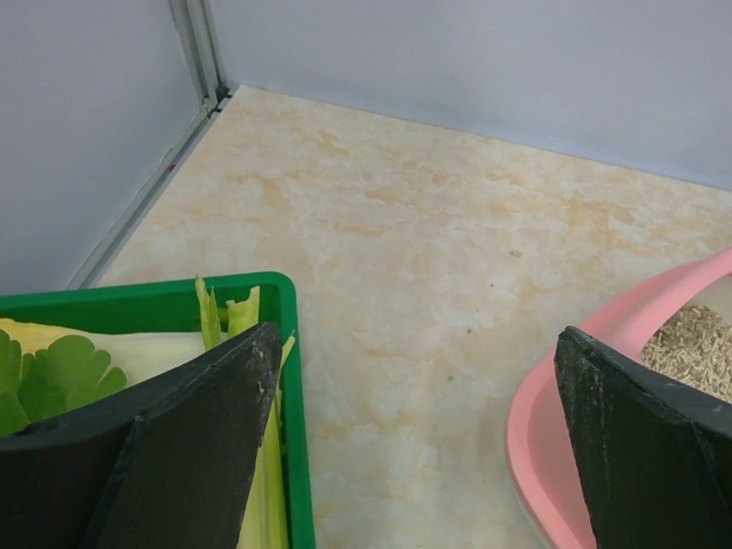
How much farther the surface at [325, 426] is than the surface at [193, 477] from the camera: 27 centimeters.
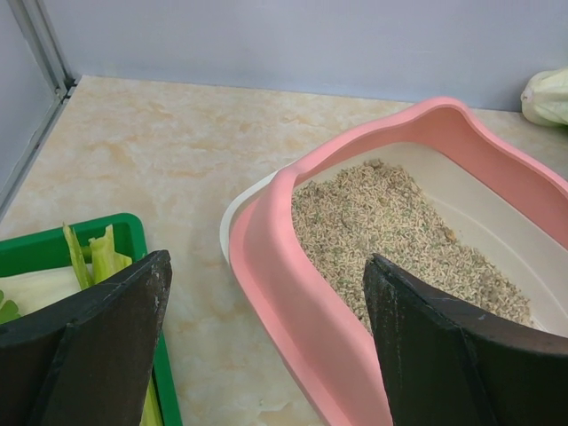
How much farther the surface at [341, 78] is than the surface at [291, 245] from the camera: 34 centimeters.
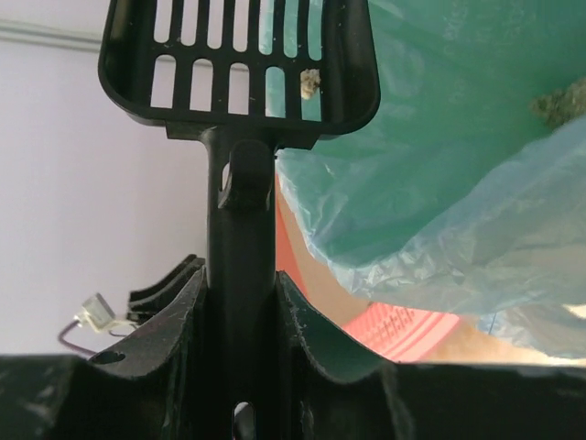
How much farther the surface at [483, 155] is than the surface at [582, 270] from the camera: 14 centimeters.
